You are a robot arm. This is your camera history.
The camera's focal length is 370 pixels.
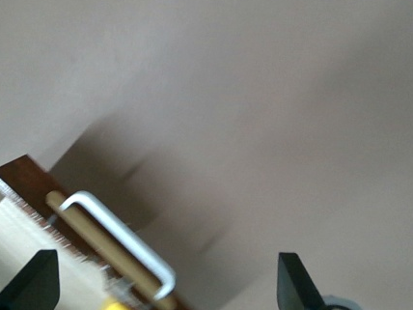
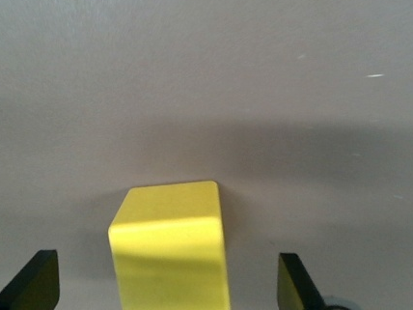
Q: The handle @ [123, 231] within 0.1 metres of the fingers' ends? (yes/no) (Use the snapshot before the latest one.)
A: no
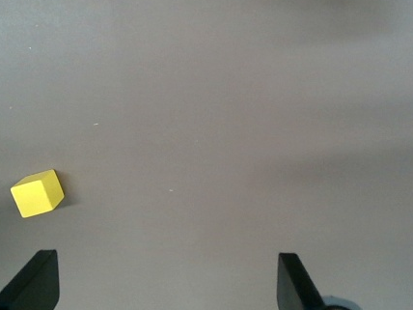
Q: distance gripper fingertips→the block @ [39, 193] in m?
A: 0.422
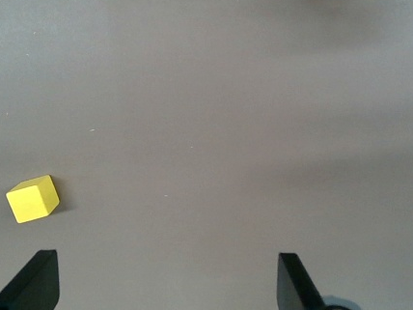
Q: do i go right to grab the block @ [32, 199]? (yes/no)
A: no
